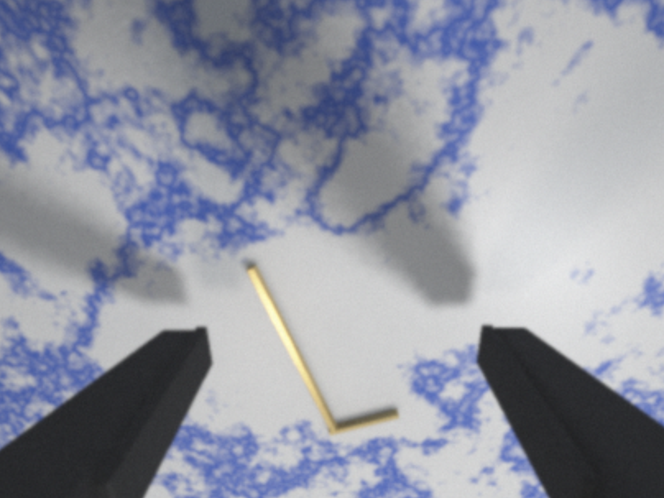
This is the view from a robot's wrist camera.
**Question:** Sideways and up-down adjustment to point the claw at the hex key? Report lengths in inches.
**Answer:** Left: 0.4 inches, then down: 0.6 inches

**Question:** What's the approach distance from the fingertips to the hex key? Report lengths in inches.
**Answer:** 0.6 inches

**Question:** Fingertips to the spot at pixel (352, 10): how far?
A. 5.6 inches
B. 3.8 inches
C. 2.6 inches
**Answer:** C

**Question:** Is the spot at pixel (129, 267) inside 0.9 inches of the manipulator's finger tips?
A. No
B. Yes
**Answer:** A

